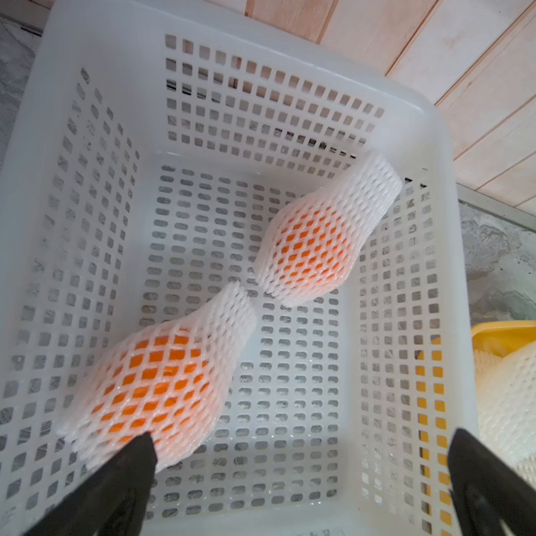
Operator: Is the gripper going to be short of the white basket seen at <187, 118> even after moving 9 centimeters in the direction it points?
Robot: yes
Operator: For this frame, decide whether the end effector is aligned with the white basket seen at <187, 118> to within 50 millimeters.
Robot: no
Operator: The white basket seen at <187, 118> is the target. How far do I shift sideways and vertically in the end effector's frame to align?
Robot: left by 8.6 centimeters, then up by 8.4 centimeters
